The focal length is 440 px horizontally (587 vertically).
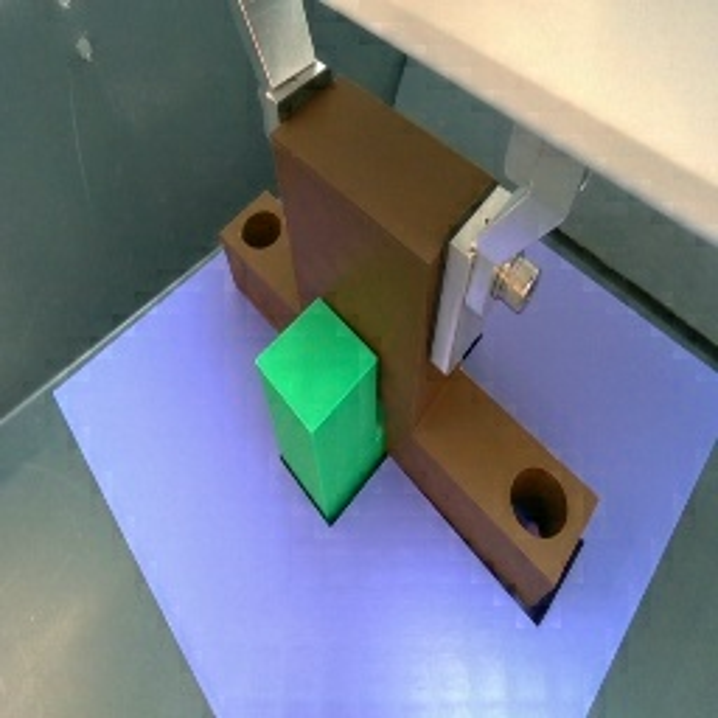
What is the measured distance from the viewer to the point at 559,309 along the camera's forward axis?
0.727 feet

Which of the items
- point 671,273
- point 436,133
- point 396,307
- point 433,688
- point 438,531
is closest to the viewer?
point 396,307

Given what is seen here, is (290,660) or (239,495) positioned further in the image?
(239,495)

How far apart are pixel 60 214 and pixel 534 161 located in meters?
0.264

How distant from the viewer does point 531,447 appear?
0.163 meters

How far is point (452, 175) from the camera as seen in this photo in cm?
11.9

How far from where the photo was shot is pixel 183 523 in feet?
0.587

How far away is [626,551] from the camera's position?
169 millimetres

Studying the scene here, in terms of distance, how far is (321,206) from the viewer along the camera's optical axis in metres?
0.130

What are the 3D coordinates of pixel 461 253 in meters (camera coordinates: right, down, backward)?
(0.027, -0.019, -0.108)

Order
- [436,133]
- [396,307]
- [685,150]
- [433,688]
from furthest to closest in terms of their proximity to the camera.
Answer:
1. [436,133]
2. [433,688]
3. [396,307]
4. [685,150]

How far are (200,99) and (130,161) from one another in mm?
55

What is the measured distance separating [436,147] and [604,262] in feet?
0.754

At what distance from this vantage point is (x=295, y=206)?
142mm

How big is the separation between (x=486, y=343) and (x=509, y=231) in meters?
0.118

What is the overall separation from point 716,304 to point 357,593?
0.259 metres

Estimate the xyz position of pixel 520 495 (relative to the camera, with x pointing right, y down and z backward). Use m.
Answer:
(0.068, 0.041, -0.176)

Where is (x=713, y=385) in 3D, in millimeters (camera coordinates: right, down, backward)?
(167, 9, -200)

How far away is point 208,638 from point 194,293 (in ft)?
0.431

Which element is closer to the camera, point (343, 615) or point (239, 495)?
point (343, 615)

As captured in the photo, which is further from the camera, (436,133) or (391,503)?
(436,133)

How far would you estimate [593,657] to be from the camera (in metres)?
0.153

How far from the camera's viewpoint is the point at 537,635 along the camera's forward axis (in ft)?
0.516
